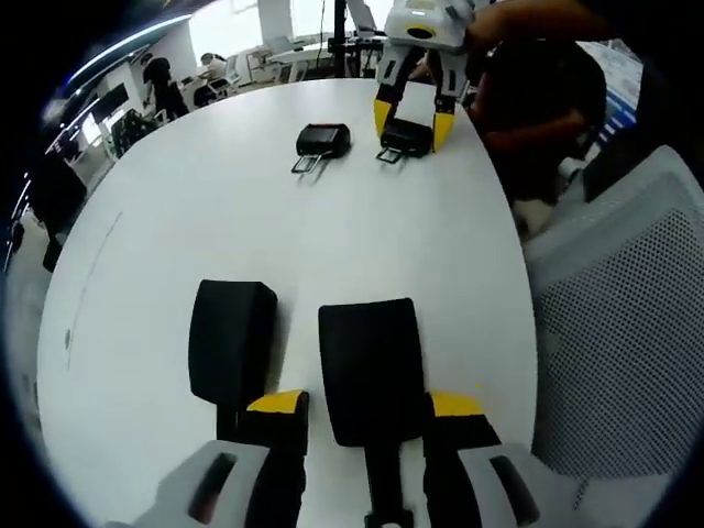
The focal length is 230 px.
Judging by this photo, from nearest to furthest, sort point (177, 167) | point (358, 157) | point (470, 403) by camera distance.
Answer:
point (470, 403), point (358, 157), point (177, 167)

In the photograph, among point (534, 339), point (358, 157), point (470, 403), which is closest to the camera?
point (470, 403)

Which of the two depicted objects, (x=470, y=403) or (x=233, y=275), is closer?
(x=470, y=403)

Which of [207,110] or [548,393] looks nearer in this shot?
[548,393]

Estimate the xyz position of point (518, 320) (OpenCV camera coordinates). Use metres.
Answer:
(0.113, 0.029, 0.140)

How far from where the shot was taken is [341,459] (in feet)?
0.345

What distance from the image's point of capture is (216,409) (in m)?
0.114

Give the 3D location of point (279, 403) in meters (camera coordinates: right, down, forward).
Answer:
(-0.035, 0.052, 0.085)

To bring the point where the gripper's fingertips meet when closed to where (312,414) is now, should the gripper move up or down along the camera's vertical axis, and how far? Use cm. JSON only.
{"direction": "down", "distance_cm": 1.9}

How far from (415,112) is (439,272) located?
0.280m

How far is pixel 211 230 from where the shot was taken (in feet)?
0.587

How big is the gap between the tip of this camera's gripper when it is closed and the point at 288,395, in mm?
44

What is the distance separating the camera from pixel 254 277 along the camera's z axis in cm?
15.7

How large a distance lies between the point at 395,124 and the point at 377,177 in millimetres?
77

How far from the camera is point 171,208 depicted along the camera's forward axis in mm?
200

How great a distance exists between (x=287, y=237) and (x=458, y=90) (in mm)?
231

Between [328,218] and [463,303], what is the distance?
0.394 ft

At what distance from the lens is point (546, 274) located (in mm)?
152

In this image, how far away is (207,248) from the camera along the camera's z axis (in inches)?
6.71

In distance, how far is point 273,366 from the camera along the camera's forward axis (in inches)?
5.10

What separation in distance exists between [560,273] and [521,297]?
0.142ft

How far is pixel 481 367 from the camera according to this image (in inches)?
5.02

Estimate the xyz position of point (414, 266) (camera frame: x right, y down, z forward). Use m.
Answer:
(0.036, -0.009, 0.160)

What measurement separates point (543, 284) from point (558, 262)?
0.076 ft

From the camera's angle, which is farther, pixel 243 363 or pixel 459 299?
pixel 459 299

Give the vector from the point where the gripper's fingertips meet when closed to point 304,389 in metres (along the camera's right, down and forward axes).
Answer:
(-0.038, 0.006, 0.008)

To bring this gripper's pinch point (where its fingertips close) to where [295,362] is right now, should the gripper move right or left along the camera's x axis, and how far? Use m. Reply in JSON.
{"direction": "left", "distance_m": 0.044}
